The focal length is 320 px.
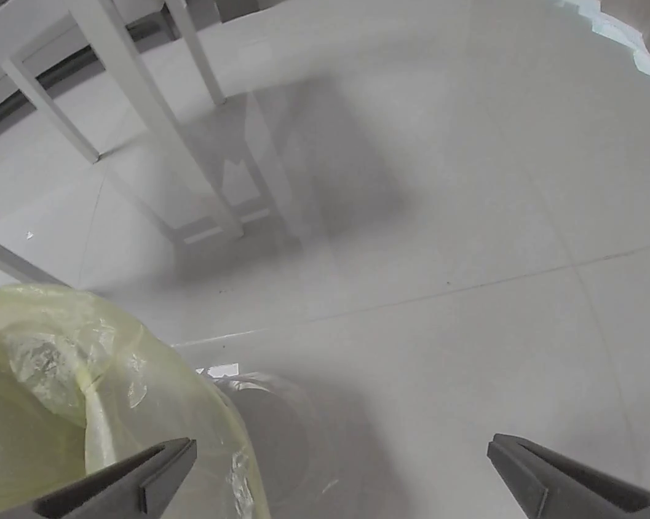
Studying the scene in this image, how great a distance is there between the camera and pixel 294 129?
568 millimetres

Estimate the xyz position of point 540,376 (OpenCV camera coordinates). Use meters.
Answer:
(0.258, 0.136, 0.317)

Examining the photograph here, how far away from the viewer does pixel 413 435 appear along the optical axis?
315mm

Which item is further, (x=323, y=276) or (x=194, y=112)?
(x=194, y=112)

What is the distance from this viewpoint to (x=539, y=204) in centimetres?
42.3

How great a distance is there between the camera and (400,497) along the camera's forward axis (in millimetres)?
285

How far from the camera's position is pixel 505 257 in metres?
0.393

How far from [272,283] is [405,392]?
222 mm

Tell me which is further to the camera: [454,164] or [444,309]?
[454,164]

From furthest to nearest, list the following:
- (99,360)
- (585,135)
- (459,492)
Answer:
(585,135), (459,492), (99,360)

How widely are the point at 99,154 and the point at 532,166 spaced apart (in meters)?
0.911

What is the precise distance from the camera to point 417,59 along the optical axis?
0.632 meters

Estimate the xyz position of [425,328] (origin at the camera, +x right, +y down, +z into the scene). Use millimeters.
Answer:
(121, 83, 369)

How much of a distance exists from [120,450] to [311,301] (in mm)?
295

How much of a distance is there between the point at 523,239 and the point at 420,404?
0.877 ft

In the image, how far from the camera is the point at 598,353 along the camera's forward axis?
0.313 meters

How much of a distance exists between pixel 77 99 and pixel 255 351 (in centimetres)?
112.1

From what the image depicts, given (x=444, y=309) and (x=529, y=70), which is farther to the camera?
(x=529, y=70)

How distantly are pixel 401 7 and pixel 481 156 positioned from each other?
0.646 m

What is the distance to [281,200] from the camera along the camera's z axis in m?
0.494

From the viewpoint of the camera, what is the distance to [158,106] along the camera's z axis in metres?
0.270

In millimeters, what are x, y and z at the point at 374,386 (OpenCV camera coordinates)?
(57, 146, 347)

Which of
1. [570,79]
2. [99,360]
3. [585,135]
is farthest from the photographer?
[570,79]
